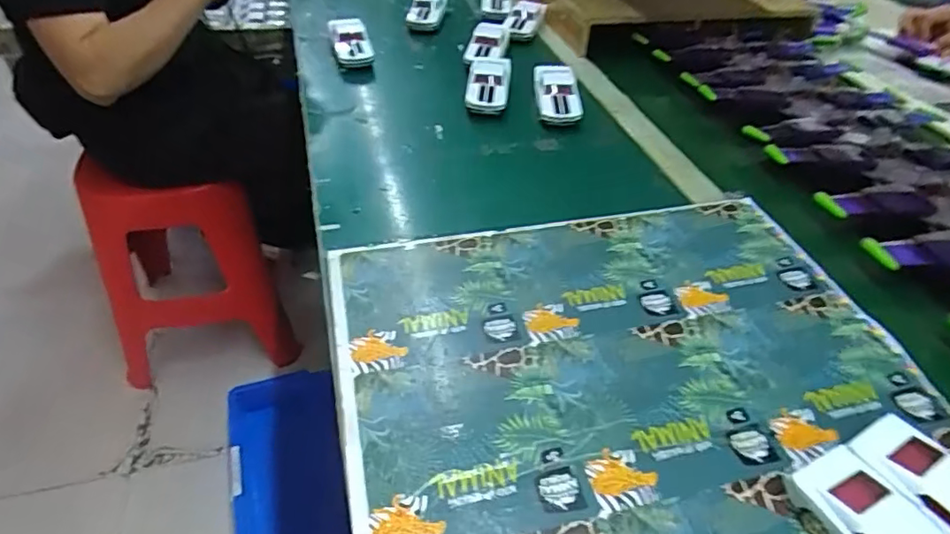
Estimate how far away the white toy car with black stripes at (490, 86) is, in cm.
73.8
